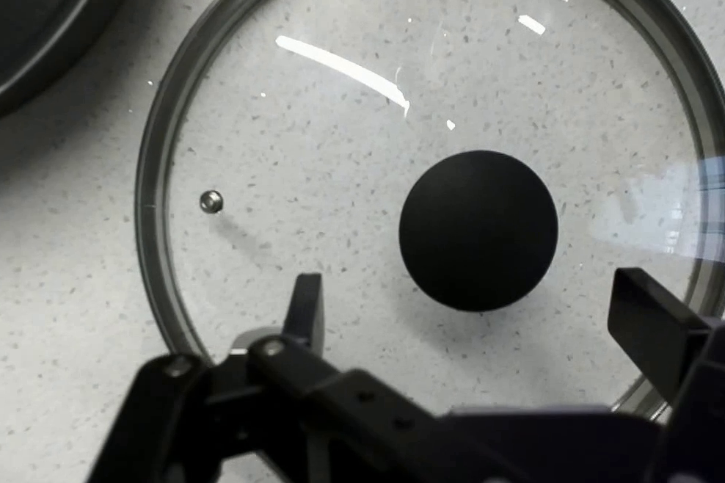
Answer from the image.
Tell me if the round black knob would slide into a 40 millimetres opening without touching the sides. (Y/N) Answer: N
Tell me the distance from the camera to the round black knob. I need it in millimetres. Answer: 190 millimetres
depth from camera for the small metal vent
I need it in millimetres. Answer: 231 millimetres
